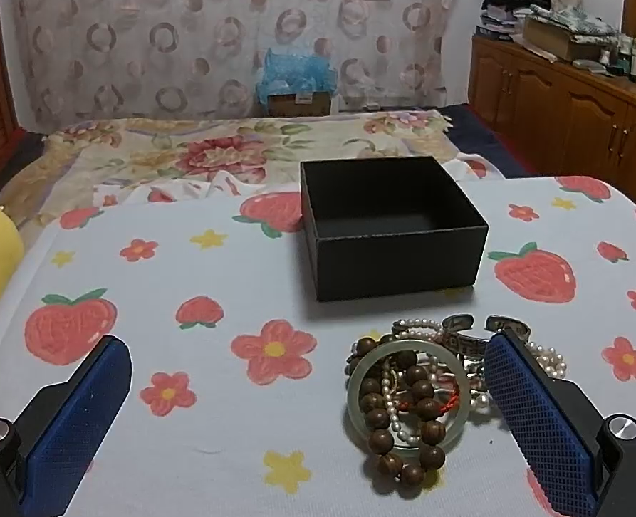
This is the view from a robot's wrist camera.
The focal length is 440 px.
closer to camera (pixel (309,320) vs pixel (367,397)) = pixel (367,397)
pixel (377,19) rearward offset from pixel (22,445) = 187.3 centimeters
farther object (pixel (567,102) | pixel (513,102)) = pixel (513,102)
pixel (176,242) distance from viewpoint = 38.6 centimeters
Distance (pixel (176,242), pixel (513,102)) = 196.4 centimeters
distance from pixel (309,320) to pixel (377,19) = 205.9 centimeters
